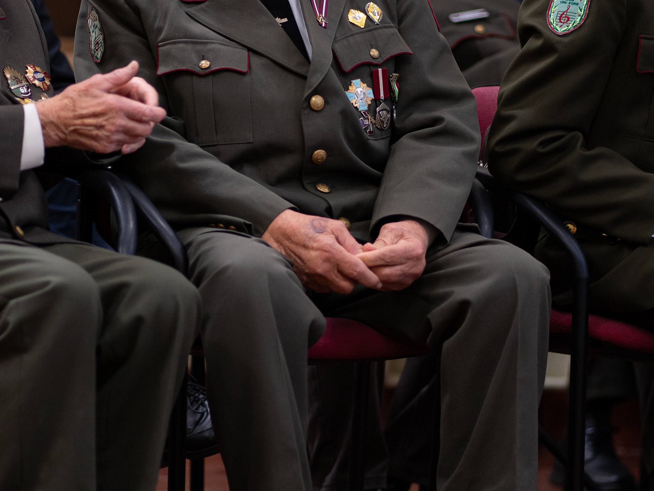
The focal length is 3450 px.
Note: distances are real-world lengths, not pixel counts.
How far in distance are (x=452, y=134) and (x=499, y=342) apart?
68 cm

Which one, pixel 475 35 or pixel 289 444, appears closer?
pixel 289 444

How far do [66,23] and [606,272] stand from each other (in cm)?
567

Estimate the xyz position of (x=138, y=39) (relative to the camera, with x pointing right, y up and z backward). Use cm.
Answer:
(-33, 36, -605)

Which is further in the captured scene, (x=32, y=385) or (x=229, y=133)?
(x=229, y=133)

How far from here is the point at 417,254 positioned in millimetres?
5642

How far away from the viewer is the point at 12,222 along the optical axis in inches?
217

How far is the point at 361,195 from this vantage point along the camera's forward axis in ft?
19.7

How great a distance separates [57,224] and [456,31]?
1.21m

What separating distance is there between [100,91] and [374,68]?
88cm

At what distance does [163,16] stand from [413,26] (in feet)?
1.78

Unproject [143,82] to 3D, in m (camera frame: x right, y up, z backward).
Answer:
(-0.29, 0.26, -5.48)

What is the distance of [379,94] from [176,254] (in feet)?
2.55

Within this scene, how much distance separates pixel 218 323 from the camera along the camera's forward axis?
5262mm

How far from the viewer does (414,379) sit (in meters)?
7.22

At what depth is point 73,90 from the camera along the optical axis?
5.39m

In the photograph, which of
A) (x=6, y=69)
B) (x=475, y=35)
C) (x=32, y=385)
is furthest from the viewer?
(x=475, y=35)

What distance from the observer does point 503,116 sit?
6.28 meters

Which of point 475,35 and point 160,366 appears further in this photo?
point 475,35

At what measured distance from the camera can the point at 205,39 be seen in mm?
5980

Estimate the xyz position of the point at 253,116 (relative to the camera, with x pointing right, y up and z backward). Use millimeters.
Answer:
(-127, 223, -5976)

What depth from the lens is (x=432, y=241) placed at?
5849mm

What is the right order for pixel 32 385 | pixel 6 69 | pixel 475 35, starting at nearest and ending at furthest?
1. pixel 32 385
2. pixel 6 69
3. pixel 475 35
